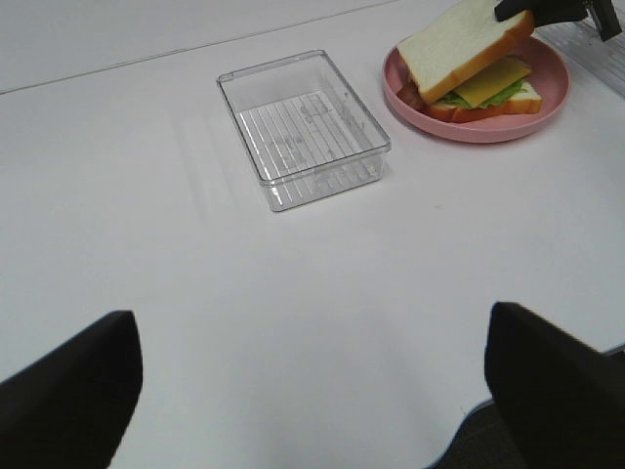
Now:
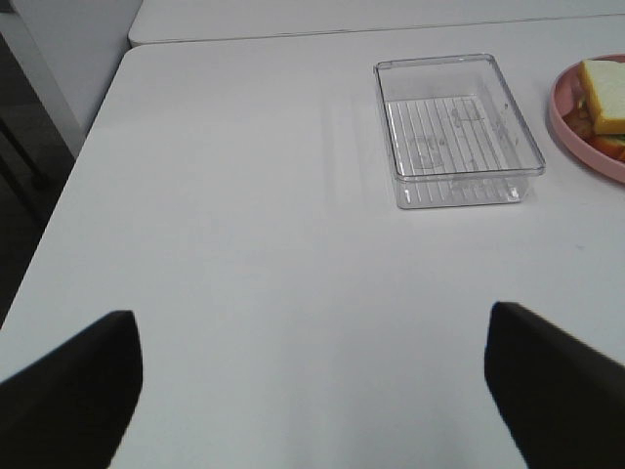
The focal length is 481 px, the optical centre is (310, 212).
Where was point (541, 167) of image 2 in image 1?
[388, 143]
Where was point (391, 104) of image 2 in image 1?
[242, 113]
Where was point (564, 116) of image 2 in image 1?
[398, 93]
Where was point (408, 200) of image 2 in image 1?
[280, 202]
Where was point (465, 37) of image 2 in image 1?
[297, 37]
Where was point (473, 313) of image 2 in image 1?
[362, 291]
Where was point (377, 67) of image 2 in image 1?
[219, 81]
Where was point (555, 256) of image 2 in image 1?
[419, 219]
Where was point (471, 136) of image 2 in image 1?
[323, 128]
